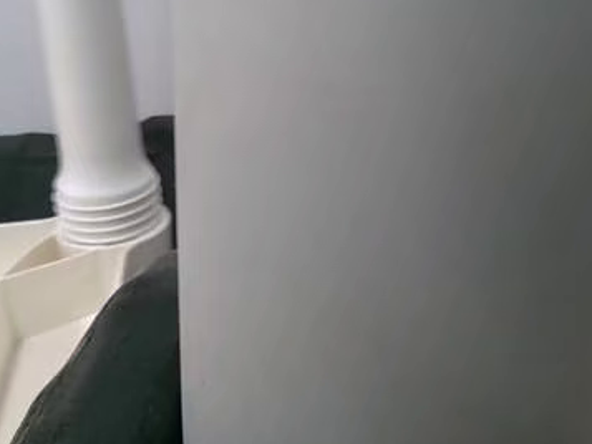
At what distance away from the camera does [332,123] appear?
48 millimetres

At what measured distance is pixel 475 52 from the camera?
0.043m

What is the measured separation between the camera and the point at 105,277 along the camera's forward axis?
33.7 centimetres

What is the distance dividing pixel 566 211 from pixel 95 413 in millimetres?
41

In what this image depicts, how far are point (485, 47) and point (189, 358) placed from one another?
0.034 metres

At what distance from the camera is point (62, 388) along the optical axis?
0.201ft

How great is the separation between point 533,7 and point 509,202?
0.014 meters

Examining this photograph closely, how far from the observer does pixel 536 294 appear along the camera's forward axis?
0.170 ft

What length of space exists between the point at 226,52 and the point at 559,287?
0.031 m

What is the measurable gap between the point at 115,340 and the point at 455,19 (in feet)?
0.140

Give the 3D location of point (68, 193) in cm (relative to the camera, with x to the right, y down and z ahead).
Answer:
(-11.4, -1.5, 33.5)

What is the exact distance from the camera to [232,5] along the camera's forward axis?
0.159 ft

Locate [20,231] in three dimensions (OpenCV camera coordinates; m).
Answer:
(-0.146, 0.005, 0.354)

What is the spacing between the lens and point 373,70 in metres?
0.045

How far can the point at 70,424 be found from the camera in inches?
2.25

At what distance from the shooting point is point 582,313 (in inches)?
2.10

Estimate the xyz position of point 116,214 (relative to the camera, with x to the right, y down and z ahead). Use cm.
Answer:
(-9.0, -0.4, 33.5)

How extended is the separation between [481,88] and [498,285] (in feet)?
0.051
